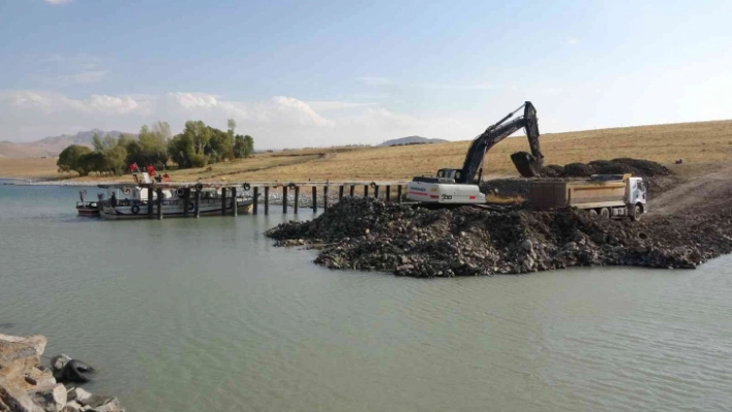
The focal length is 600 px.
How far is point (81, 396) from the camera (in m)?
8.695
